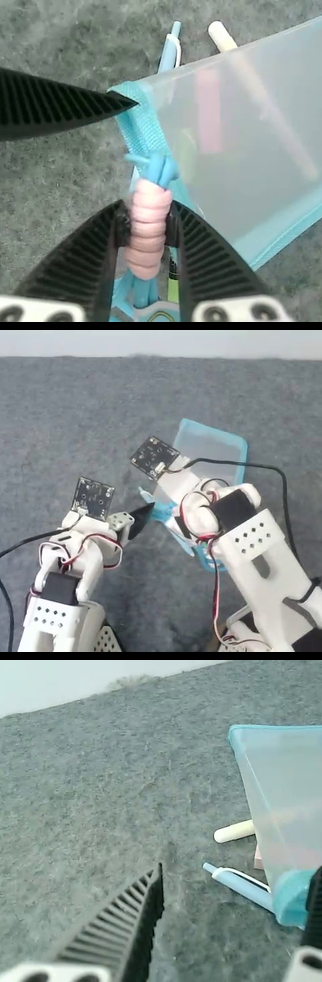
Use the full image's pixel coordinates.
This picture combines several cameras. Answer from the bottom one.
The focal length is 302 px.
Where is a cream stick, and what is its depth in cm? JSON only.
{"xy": [235, 832], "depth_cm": 22.9}
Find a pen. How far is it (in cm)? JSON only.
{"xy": [247, 885], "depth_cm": 20.2}
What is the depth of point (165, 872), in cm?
22.1
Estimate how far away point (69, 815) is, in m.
0.263
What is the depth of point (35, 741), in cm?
33.1
